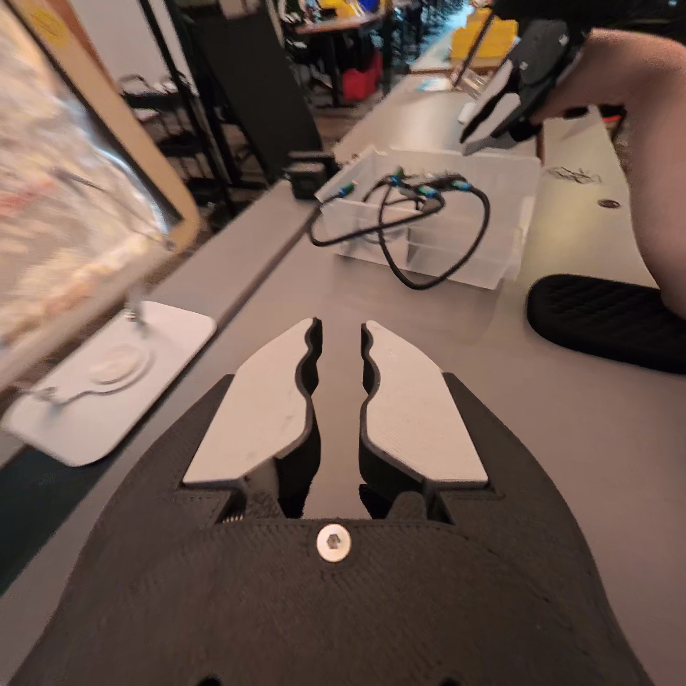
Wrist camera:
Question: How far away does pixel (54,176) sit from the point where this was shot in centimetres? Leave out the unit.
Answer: 24.0

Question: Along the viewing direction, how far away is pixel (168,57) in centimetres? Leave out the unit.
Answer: 139.1

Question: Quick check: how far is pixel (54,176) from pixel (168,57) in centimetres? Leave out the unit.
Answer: 179.6

